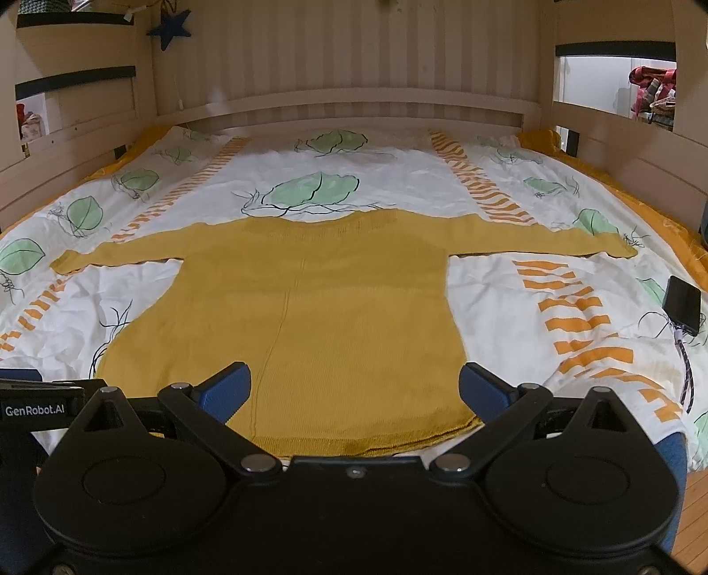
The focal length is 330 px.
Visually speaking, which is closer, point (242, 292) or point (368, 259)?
point (242, 292)

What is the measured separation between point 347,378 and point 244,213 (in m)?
0.490

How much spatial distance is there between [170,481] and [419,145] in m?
1.208

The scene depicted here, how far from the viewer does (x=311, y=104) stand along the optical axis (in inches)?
49.11

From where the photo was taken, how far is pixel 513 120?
47.82 inches

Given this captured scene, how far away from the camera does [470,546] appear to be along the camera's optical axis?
0.036 metres

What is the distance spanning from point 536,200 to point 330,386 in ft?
2.076

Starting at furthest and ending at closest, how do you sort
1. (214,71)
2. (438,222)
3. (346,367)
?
(214,71), (438,222), (346,367)

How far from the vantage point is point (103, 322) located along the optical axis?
34.3 centimetres

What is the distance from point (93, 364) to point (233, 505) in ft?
1.212

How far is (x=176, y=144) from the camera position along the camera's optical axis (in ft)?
3.522

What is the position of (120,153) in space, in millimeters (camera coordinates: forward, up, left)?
(1030, 572, 995)

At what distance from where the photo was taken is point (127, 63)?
0.916 meters

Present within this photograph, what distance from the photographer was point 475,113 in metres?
1.224

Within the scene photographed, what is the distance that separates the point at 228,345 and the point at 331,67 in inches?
51.56

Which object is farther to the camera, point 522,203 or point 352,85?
point 352,85

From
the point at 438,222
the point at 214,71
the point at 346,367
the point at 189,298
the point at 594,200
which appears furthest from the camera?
the point at 214,71

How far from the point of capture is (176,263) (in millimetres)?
469

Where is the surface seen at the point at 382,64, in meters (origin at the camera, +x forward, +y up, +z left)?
(1.149, 0.945, -0.101)

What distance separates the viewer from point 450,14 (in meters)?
0.994

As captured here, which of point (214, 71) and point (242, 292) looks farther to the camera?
point (214, 71)

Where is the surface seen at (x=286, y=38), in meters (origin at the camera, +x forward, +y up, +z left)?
(1.083, 1.074, 0.307)

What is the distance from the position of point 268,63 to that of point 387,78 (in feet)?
1.708
